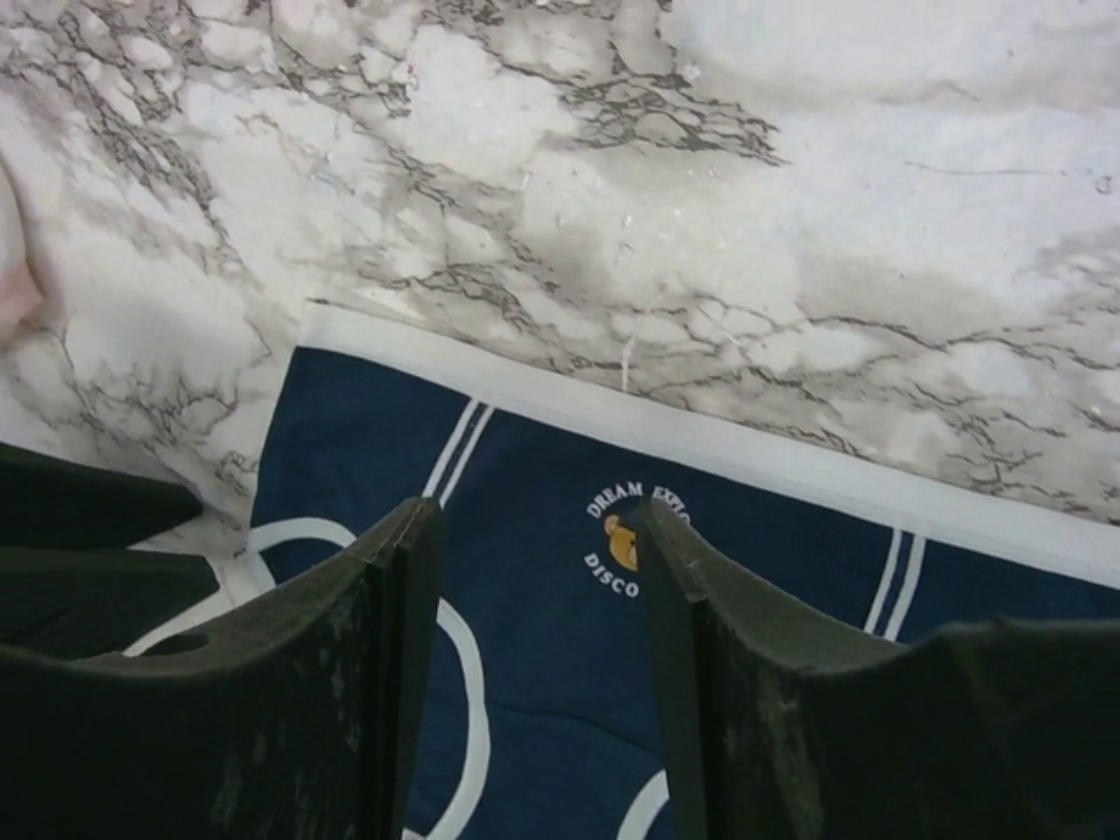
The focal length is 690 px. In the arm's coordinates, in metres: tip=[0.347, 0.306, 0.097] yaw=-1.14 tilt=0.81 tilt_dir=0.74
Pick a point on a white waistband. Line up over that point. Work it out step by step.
White waistband: pixel (700, 438)
Going straight down, the gripper lands at: (623, 460)
Offset right in the image ≈ 0.024 m
Offset up in the image ≈ 0.008 m
Image right, in the arm's axes = (cos(yaw), sin(yaw)) = (cos(-1.14), sin(-1.14)) = (0.418, -0.909)
Image up, in the arm's axes = (-sin(yaw), cos(yaw)) = (0.909, 0.418)
Move = offset right * image right + offset up * image up = 0.024 * (0.418, -0.909) + 0.008 * (0.909, 0.418) = (0.017, -0.018) m
Goal = tip + move = (0.347, 0.306) + (0.017, -0.018) = (0.364, 0.288) m
Length of the move = sqrt(0.017^2 + (-0.018)^2) = 0.025 m
Already lined up (within 0.02 m)? 0.025 >= 0.02, so no
